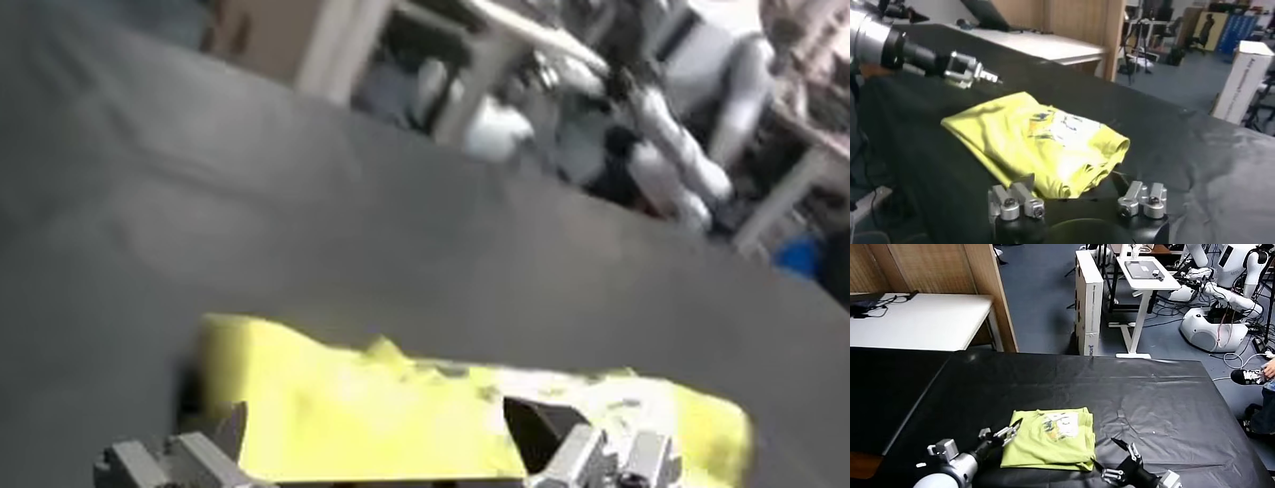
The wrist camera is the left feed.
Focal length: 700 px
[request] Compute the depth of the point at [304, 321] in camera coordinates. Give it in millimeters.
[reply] 388 millimeters
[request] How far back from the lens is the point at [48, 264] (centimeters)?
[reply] 31.6 centimeters
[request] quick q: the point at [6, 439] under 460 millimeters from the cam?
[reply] yes
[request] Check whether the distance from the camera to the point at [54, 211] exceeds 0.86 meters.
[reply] no
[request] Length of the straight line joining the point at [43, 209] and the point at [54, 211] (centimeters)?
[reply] 0.6 centimeters
